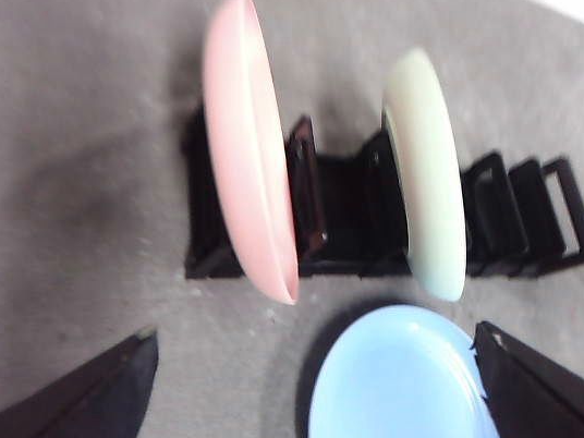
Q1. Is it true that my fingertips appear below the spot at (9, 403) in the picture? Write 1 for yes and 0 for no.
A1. 0

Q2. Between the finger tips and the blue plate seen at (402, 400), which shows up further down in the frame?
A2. the blue plate seen at (402, 400)

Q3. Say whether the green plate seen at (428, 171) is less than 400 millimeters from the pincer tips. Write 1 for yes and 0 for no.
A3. 1

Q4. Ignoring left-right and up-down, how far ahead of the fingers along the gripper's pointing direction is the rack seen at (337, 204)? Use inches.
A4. 12.8 inches

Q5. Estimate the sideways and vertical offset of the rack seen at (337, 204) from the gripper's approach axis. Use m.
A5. 0.017 meters to the right and 0.074 meters down

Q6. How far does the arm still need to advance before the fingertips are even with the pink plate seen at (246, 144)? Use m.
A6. 0.146 meters

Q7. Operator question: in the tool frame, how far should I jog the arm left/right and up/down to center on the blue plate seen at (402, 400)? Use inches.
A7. 2.8 inches to the right and 8.6 inches down

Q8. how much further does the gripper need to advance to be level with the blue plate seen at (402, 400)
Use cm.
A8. 23.5 centimeters

